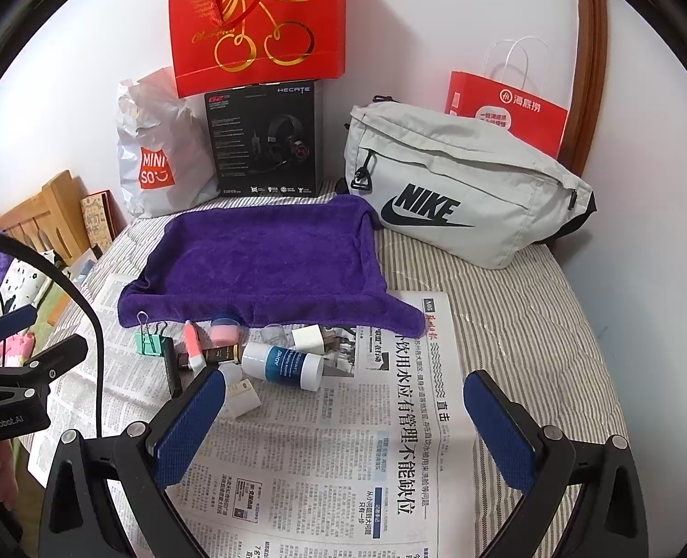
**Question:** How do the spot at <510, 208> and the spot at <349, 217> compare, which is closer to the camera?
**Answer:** The spot at <510, 208> is closer.

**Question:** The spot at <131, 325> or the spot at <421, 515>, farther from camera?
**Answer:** The spot at <131, 325>.

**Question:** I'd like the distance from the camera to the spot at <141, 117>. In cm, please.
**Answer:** I'd say 31.5 centimetres.

